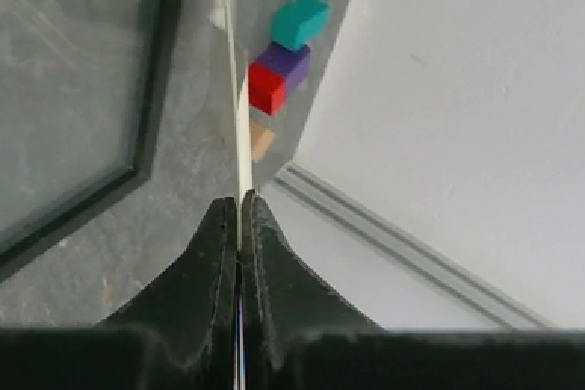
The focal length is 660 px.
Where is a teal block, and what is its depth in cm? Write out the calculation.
Pixel: (300, 18)
Edges: (276, 43), (319, 0)
Size in pixels = √((319 - 276)² + (43 - 0)²) = 61 px
True size ≈ 5.2 cm
Distance from the camera = focal length × true size / size in pixels = 660 × 5.2 / 61 = 56.3 cm
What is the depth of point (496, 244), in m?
0.71
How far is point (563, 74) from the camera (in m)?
0.60
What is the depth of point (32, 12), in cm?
29.7
